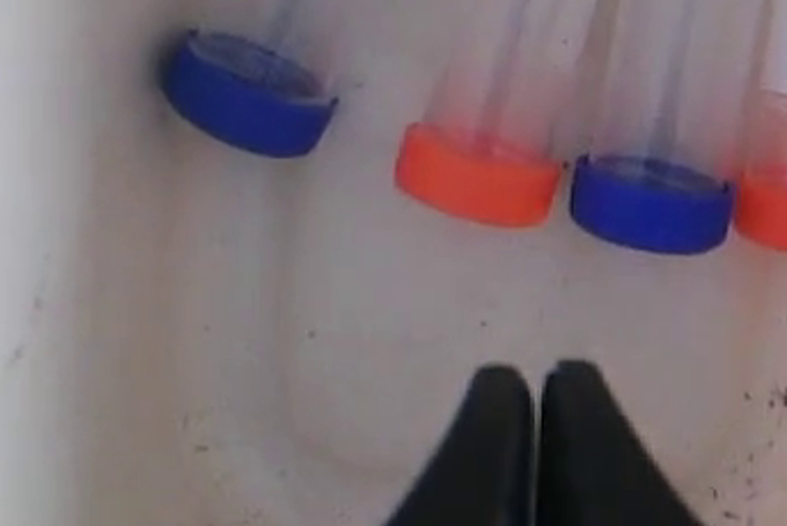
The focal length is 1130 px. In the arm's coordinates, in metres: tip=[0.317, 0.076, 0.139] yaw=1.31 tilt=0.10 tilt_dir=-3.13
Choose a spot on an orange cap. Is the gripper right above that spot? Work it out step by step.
Orange cap: pixel (494, 184)
Going straight down, the gripper lands at: (550, 148)
Error right in the image ≈ -0.010 m
Error up in the image ≈ -0.004 m
Image right, in the arm's axes = (cos(yaw), sin(yaw)) = (cos(1.31), sin(1.31)) = (0.258, 0.966)
Image up, in the arm's axes = (-sin(yaw), cos(yaw)) = (-0.966, 0.258)
Move = error right × image right + error up × image up = -0.010 × (0.258, 0.966) + (-0.004) × (-0.966, 0.258) = (0.001, -0.011) m
Target = tip + move = (0.317, 0.076) + (0.001, -0.011) = (0.318, 0.065) m
Length of the move = √(0.001² + (-0.011)²) = 0.011 m
Lined up (within 0.02 m)? 0.011 < 0.02, so yes
